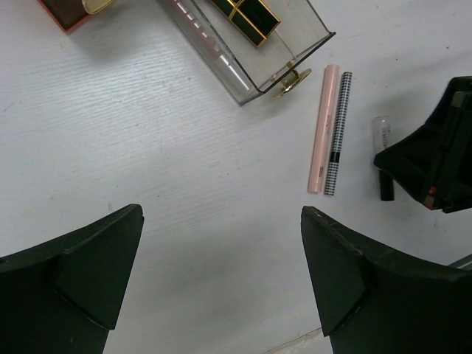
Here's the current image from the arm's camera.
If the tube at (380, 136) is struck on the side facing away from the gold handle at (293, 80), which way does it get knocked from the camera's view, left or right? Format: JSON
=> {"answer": "left"}
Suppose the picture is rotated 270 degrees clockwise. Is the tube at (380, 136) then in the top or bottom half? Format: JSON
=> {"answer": "top"}
